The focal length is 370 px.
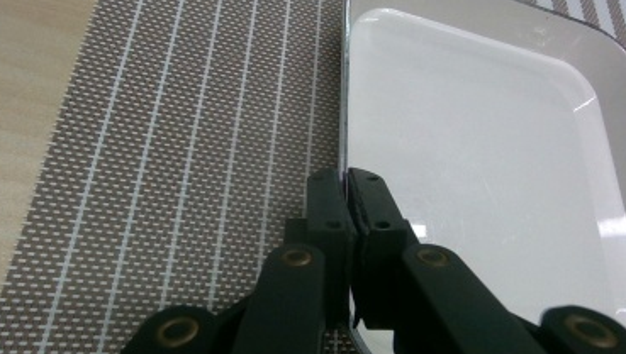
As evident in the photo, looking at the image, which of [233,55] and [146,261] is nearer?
[146,261]

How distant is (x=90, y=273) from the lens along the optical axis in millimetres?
97

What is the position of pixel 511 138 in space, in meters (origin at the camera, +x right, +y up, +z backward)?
(0.085, 0.017, -0.158)

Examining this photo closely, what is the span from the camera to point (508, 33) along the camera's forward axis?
0.171m

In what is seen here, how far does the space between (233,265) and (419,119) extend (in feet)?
0.294

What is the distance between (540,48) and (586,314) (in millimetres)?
161

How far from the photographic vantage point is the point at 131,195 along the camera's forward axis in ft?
0.346

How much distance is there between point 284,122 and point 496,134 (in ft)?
0.302

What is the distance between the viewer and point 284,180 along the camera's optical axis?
122 millimetres

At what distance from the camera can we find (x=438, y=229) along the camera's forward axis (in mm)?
127

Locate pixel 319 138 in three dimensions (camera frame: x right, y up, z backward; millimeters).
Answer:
(2, 14, -131)

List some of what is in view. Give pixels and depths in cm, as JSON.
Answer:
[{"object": "glossy white square plate", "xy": [492, 166], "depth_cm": 15.0}, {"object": "striped placemat", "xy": [158, 143], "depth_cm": 11.2}]

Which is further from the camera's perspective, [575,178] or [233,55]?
[575,178]

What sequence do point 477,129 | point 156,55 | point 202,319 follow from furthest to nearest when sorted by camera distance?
point 477,129, point 156,55, point 202,319

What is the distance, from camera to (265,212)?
0.117 meters

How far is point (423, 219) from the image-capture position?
0.124 meters

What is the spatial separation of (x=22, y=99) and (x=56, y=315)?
0.062 meters

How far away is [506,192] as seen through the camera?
0.149 metres
